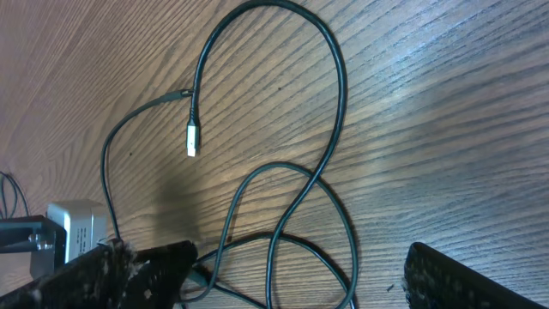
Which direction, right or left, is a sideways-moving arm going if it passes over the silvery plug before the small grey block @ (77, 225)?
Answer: Left.
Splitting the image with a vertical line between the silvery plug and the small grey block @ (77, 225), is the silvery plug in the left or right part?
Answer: Right.
